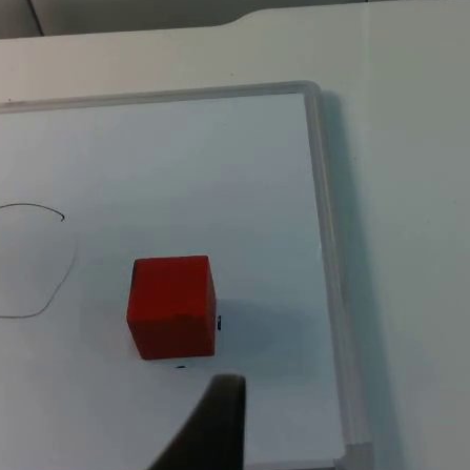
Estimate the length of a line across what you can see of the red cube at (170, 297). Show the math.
Real span ≈ 6.7 cm
Edge pixels: (168, 258), (173, 357)
Span in pixels = √((173 - 168)² + (357 - 258)²) = 99 px
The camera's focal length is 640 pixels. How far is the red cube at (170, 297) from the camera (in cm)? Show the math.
Depth = focal length × real span / span in pixels = 640 × 6.7 / 99 = 43.3 cm
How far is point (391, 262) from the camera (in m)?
0.486
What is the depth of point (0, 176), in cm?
56.8
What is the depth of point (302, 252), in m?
0.489
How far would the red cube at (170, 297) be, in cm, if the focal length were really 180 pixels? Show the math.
Depth = focal length × real span / span in pixels = 180 × 6.7 / 99 = 12.2 cm
